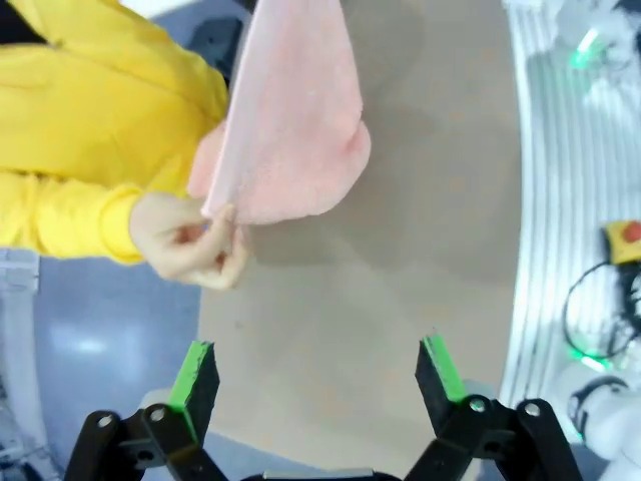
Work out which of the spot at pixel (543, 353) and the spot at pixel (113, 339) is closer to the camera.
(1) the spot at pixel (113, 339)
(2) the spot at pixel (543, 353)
(2) the spot at pixel (543, 353)
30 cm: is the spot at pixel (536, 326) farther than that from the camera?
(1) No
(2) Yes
(2) Yes
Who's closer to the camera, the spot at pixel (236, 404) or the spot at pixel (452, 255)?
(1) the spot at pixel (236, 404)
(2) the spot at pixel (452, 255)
(2) the spot at pixel (452, 255)
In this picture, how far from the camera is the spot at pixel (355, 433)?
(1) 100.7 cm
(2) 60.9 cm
(2) 60.9 cm
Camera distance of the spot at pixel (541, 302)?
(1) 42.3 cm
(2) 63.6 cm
(2) 63.6 cm
